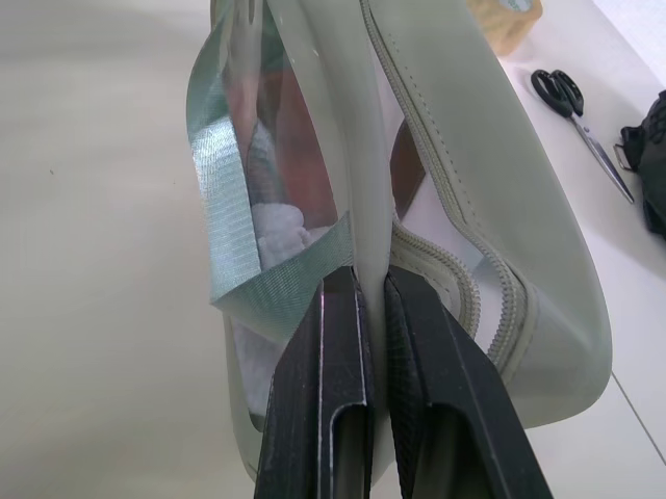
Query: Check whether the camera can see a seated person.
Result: Nope
Query: Of the two, the surface at 546,259 and the surface at 233,140, which is closest to the camera?
Result: The surface at 546,259 sits closer.
Query: What distance is the surface at 263,274 from the camera at? Round it.
Result: Roughly 13cm from the viewpoint.
